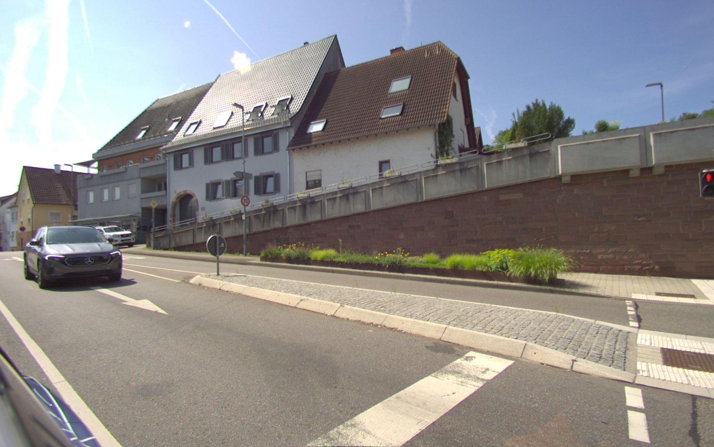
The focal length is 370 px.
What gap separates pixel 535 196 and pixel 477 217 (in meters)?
2.18

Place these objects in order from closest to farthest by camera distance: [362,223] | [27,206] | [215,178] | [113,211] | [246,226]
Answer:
[362,223]
[246,226]
[215,178]
[113,211]
[27,206]

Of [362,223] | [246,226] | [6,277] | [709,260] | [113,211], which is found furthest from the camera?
[113,211]

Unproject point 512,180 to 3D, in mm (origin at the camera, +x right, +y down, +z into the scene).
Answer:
(6001, -1494, 13802)

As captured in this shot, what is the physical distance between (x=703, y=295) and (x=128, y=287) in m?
14.0

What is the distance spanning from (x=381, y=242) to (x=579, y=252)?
761 cm

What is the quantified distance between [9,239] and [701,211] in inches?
2833

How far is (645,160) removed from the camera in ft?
38.2

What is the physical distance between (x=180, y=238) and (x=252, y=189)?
229 inches

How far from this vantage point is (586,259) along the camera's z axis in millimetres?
12682

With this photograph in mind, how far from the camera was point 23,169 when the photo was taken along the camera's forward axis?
4686 centimetres

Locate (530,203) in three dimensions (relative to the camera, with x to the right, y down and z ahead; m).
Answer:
(6.55, -0.68, 13.62)

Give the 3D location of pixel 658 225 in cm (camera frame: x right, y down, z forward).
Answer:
(968, 10, 1172)

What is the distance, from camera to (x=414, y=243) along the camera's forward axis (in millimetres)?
15965

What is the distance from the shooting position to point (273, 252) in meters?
17.0

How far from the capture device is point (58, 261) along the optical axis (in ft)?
31.4

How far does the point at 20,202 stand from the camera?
48.3 m

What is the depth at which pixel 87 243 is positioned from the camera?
10.5 metres

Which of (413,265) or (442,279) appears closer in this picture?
(442,279)

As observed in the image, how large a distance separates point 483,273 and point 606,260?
4570 mm

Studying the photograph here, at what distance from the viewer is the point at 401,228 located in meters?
16.3

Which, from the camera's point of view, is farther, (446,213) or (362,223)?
(362,223)

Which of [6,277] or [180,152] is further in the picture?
[180,152]
